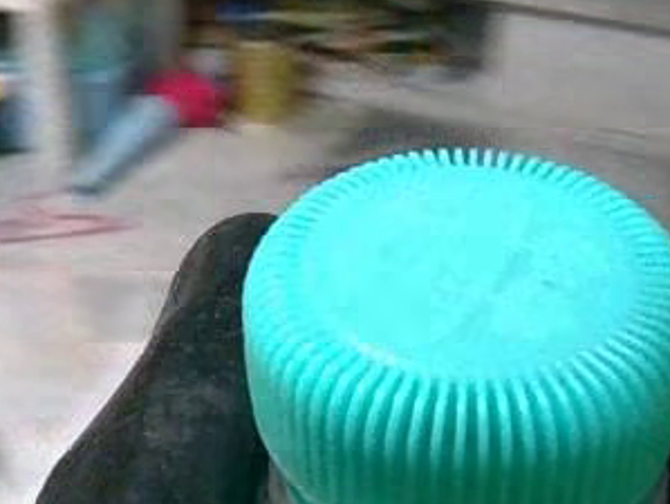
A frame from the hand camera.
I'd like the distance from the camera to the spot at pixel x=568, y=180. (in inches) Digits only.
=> 2.8
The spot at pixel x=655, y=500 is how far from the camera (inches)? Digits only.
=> 2.6
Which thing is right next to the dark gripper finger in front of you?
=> The ridged round lid is right next to the dark gripper finger.
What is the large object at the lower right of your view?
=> A ridged plastic cap
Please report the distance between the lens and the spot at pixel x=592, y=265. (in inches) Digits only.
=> 2.5
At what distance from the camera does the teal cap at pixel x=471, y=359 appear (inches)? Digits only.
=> 2.3
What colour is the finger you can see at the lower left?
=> The finger is black.
